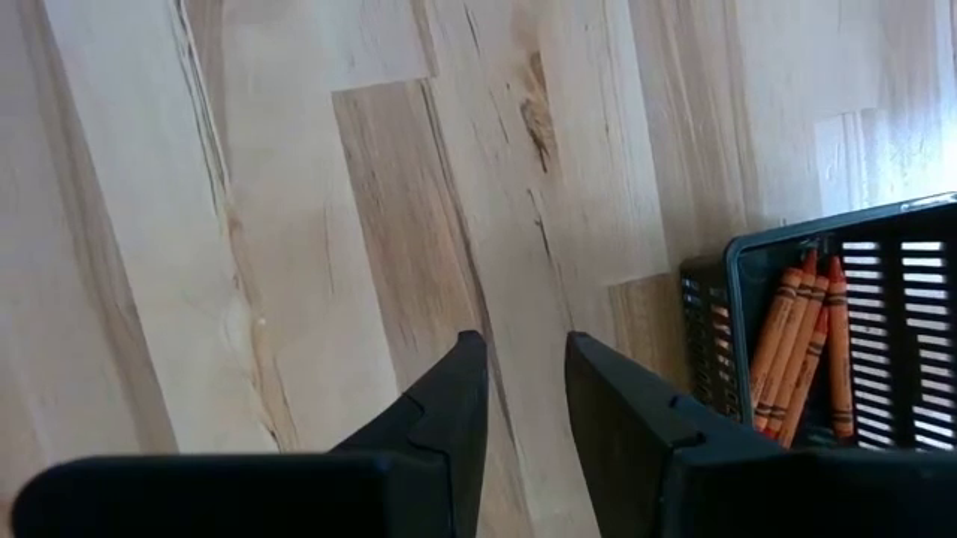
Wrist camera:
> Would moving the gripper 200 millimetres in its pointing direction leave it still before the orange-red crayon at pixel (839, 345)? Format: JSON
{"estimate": false}
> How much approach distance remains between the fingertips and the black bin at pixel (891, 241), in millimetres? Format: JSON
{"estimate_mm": 110}
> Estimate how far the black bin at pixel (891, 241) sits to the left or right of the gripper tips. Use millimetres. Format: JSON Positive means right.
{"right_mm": 170}
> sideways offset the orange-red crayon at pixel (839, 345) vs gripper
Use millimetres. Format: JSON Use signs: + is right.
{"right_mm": 163}
